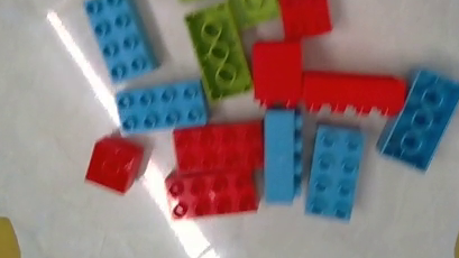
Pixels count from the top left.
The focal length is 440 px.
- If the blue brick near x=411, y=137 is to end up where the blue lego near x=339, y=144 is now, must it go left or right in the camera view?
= left
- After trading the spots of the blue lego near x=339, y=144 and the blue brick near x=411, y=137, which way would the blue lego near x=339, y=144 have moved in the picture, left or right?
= right
